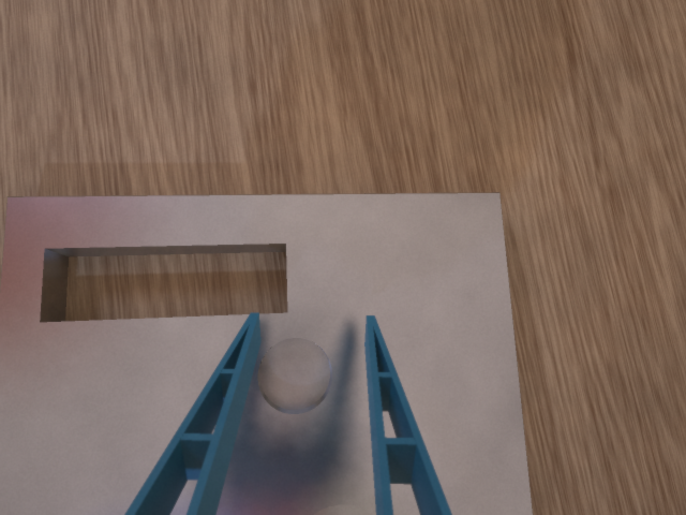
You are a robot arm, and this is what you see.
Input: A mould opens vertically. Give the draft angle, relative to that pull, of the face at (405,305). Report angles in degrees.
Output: 90
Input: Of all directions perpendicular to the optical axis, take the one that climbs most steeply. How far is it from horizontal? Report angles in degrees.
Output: 11
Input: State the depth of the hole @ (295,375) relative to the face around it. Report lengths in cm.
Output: 1
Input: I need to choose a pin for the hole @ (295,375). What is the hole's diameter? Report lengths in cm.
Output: 3
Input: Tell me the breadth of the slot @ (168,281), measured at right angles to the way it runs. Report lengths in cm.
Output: 3
